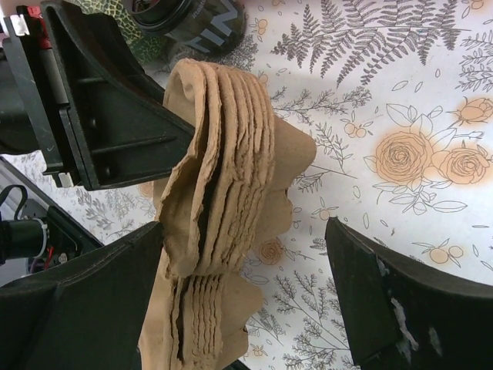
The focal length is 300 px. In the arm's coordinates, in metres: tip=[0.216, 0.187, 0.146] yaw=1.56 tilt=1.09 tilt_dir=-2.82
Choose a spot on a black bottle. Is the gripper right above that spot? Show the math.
Black bottle: at (209, 26)
Going straight down, the gripper lands at: (243, 227)
Offset right in the picture: about -0.087 m
Offset up in the picture: about 0.184 m
Picture right, in the arm's axes = (cos(yaw), sin(yaw)) = (cos(1.56), sin(1.56)) = (0.011, 1.000)
Picture up, in the arm's axes = (-sin(yaw), cos(yaw)) = (-1.000, 0.011)
Move = offset right * picture right + offset up * picture up = -0.087 * (0.011, 1.000) + 0.184 * (-1.000, 0.011) = (-0.185, -0.085) m
New position = tip + move = (0.216, 0.187) + (-0.185, -0.085) = (0.031, 0.102) m
Distance to move = sqrt((-0.185)^2 + (-0.085)^2) = 0.204 m
Lined up (within 0.02 m)? 0.204 >= 0.02, so no
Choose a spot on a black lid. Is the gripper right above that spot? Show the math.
Black lid: at (156, 17)
Going straight down, the gripper lands at: (243, 227)
Offset right in the picture: about -0.108 m
Offset up in the picture: about 0.175 m
Picture right, in the arm's axes = (cos(yaw), sin(yaw)) = (cos(1.56), sin(1.56)) = (0.011, 1.000)
Picture up, in the arm's axes = (-sin(yaw), cos(yaw)) = (-1.000, 0.011)
Move = offset right * picture right + offset up * picture up = -0.108 * (0.011, 1.000) + 0.175 * (-1.000, 0.011) = (-0.176, -0.106) m
New position = tip + move = (0.216, 0.187) + (-0.176, -0.106) = (0.040, 0.081) m
Distance to move = sqrt((-0.176)^2 + (-0.106)^2) = 0.205 m
Lined up (within 0.02 m)? 0.205 >= 0.02, so no
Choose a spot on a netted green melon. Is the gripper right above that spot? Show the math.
Netted green melon: at (146, 48)
Going straight down, the gripper lands at: (243, 227)
Offset right in the picture: about -0.181 m
Offset up in the picture: about 0.196 m
Picture right, in the arm's axes = (cos(yaw), sin(yaw)) = (cos(1.56), sin(1.56)) = (0.011, 1.000)
Picture up, in the arm's axes = (-sin(yaw), cos(yaw)) = (-1.000, 0.011)
Move = offset right * picture right + offset up * picture up = -0.181 * (0.011, 1.000) + 0.196 * (-1.000, 0.011) = (-0.198, -0.179) m
New position = tip + move = (0.216, 0.187) + (-0.198, -0.179) = (0.018, 0.008) m
Distance to move = sqrt((-0.198)^2 + (-0.179)^2) = 0.267 m
Lined up (within 0.02 m)? 0.267 >= 0.02, so no
